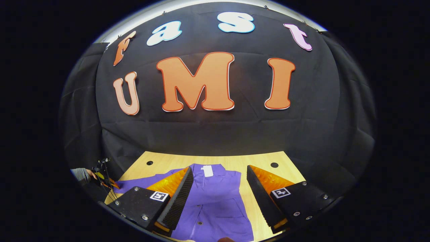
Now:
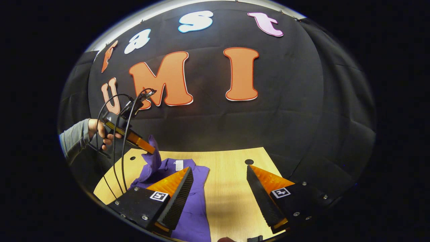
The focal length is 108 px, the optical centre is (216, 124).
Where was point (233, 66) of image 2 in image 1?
[275, 77]
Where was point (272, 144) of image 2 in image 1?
[293, 149]
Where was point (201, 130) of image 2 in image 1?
[234, 136]
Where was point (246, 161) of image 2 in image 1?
[271, 164]
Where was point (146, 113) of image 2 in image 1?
[175, 115]
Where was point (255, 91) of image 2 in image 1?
[288, 101]
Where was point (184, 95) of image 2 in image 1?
[225, 100]
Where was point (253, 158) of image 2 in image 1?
[277, 161]
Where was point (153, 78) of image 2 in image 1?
[190, 77]
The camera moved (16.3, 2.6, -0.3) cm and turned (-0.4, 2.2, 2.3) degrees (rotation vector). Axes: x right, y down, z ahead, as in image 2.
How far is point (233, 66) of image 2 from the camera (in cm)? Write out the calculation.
In image 1: (275, 77)
Lens distortion: too large to triangulate
Depth ≈ 40.3 cm
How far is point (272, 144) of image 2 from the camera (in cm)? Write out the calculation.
In image 1: (293, 149)
Lens distortion: too large to triangulate
Depth ≈ 66.3 cm
